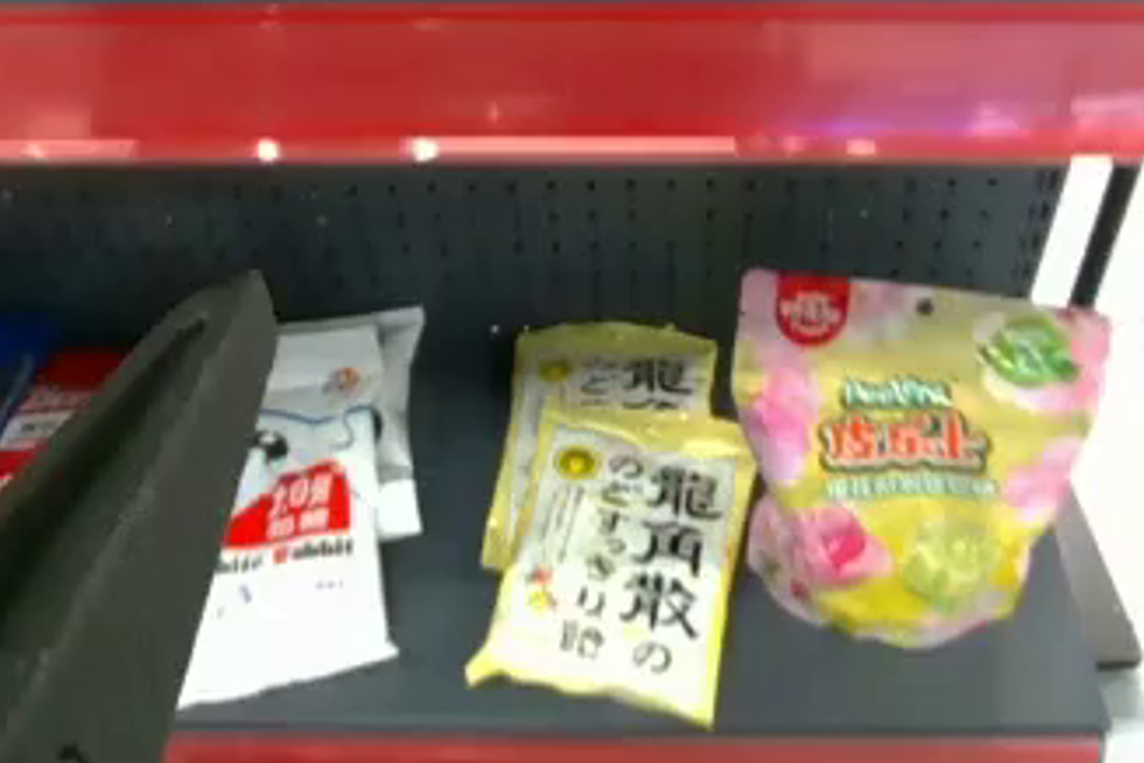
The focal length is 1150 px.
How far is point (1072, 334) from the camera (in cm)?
52.6
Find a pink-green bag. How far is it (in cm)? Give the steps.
Location: (921, 460)
Endpoints: (749, 441), (1068, 489)
Span in pixels = sqrt((1068 - 749)^2 + (489 - 441)^2) = 323 px
True span ≈ 15.7 cm
Distance = focal length * true span / span in pixels = 1150 * 15.7 / 323 = 55.9 cm
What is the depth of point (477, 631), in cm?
63.7
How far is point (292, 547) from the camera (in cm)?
64.0
